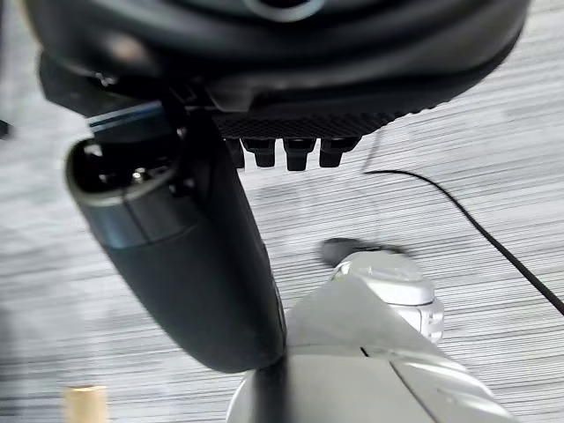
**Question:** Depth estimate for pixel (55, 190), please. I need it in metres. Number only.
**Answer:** 0.769

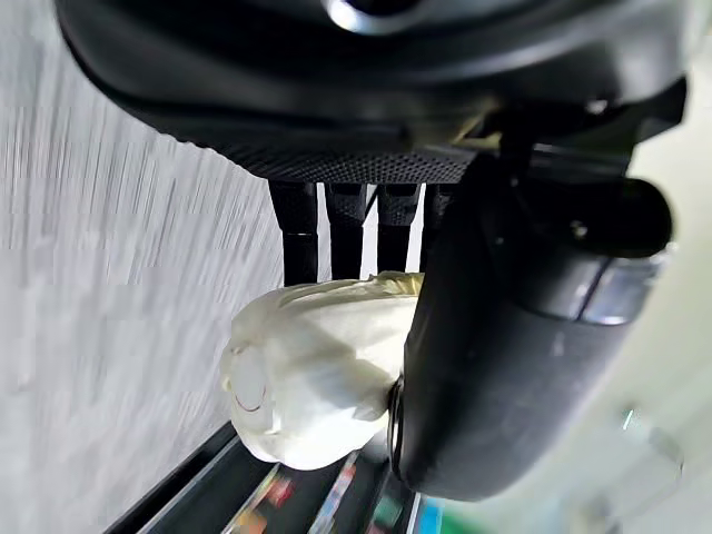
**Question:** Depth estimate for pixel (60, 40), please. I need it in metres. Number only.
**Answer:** 0.608

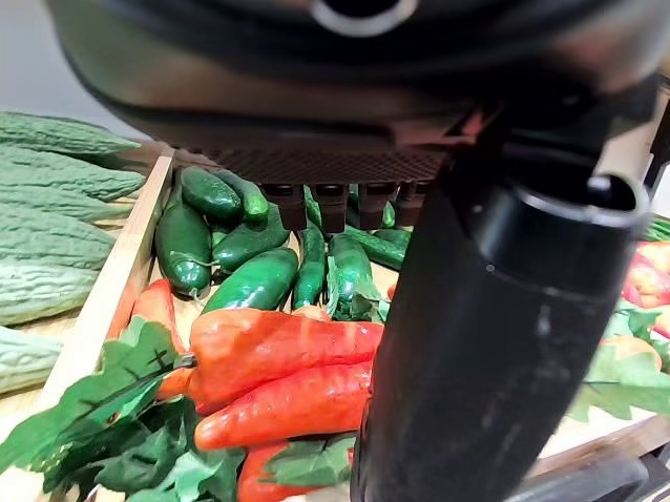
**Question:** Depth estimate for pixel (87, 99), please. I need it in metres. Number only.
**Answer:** 0.575

